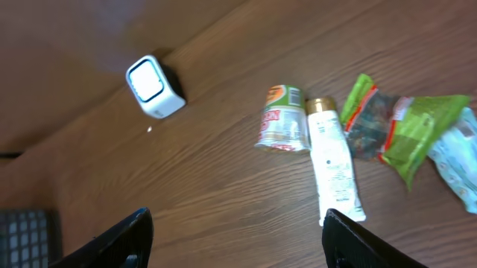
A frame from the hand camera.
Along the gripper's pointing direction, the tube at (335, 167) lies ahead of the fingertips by 26.2 cm.
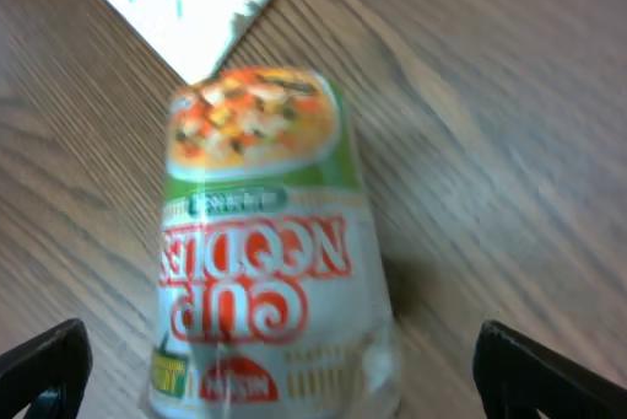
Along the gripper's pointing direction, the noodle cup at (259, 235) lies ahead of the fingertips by 2.6 cm.
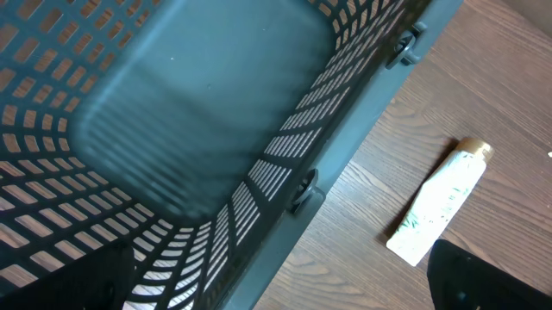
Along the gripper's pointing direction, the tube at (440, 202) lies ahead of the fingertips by 28.1 cm.
